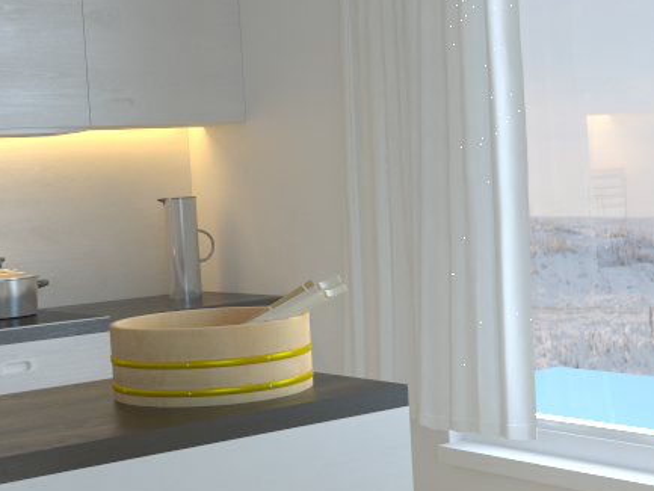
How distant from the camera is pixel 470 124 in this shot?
3608 millimetres

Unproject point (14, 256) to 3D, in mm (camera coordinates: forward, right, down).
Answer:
(4524, -1065, 36)

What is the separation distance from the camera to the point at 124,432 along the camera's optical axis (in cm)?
211

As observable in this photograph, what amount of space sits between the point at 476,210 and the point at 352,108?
642mm

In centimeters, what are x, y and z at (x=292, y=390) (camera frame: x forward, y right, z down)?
(240, -6, 26)

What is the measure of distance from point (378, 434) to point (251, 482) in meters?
0.28

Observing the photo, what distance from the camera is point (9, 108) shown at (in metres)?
4.10

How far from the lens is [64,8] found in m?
4.21

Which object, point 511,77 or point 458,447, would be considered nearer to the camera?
point 511,77

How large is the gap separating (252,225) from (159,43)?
707 millimetres

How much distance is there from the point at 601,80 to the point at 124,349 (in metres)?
1.64

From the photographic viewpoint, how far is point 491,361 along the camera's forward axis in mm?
3631

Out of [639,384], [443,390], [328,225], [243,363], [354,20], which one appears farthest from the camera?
[328,225]

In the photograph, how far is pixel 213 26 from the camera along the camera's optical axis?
4.55 metres

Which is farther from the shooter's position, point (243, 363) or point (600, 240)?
point (600, 240)

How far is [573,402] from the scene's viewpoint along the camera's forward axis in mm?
3640

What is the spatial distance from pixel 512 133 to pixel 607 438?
84 cm

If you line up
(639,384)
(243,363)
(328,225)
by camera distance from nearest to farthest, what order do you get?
(243,363), (639,384), (328,225)

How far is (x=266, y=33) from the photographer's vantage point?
449 cm

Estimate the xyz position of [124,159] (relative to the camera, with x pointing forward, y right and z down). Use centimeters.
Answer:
(478, -73, -31)

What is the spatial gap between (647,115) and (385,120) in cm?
84

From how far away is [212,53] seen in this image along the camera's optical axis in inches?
179

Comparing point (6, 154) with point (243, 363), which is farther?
point (6, 154)
